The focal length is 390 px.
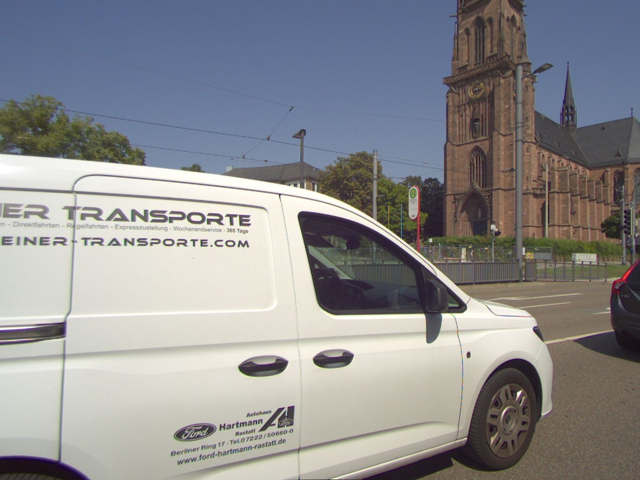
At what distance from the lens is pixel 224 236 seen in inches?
70.0

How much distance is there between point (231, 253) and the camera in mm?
1868

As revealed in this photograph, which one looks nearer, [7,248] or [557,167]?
[7,248]

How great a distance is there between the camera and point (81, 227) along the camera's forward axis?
1.57 metres

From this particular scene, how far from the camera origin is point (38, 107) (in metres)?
1.60

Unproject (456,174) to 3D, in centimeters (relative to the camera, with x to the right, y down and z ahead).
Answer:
(2554, -1176, 7278)

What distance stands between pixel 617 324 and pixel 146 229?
606 centimetres

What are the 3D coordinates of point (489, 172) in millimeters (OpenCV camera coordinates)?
(29567, -11342, 67914)

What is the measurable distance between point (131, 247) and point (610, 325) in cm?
605

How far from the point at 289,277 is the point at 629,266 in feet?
16.3

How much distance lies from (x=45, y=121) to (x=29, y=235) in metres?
0.43

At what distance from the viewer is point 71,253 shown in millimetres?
1577

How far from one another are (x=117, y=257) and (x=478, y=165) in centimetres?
7565

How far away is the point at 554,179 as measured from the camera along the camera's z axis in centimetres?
6920

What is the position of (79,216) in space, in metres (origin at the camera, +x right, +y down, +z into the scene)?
(-0.96, -0.09, 1.61)

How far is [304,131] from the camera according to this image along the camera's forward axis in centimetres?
205

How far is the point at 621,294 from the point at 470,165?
7208 centimetres

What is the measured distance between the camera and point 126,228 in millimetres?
1627

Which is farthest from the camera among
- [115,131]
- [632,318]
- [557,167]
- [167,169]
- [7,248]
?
[557,167]

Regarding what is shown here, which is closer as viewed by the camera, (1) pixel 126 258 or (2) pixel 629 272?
(1) pixel 126 258

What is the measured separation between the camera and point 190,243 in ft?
5.68

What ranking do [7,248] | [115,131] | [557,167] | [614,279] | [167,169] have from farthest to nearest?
[557,167], [614,279], [167,169], [115,131], [7,248]
